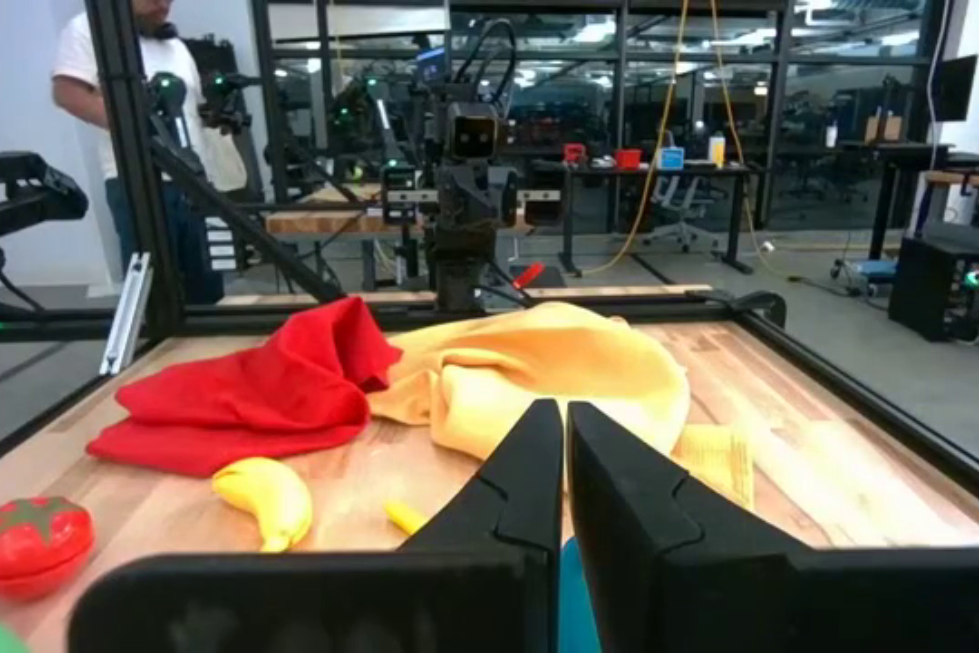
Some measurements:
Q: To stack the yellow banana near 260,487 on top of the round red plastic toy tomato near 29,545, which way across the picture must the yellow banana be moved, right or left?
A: left
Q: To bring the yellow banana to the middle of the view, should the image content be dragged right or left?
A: right
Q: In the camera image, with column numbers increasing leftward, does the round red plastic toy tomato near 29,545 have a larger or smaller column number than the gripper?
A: larger
